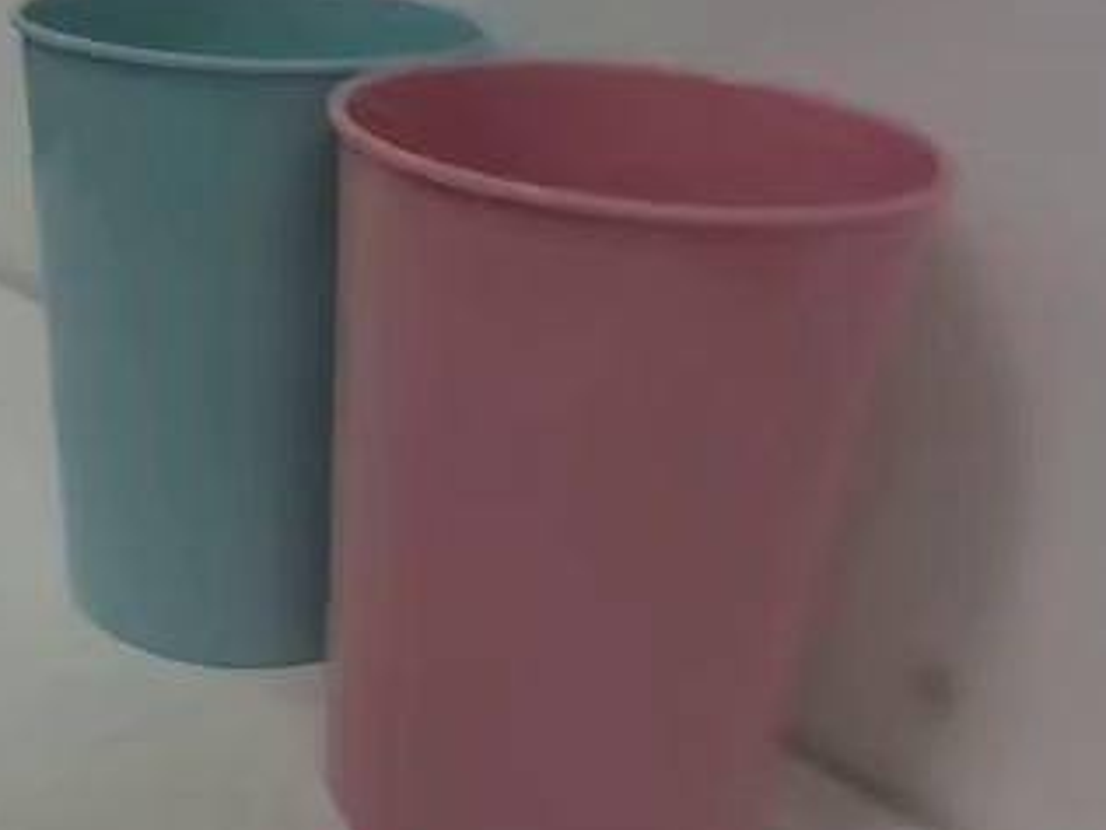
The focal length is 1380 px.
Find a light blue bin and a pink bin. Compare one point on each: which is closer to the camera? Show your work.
Light blue bin: pixel (197, 355), depth ~ 45.4 cm
Pink bin: pixel (582, 534), depth ~ 35.0 cm
Depths: 35.0 < 45.4
Answer: pink bin
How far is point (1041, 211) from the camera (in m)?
0.381
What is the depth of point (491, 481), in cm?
35.2
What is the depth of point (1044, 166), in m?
0.376
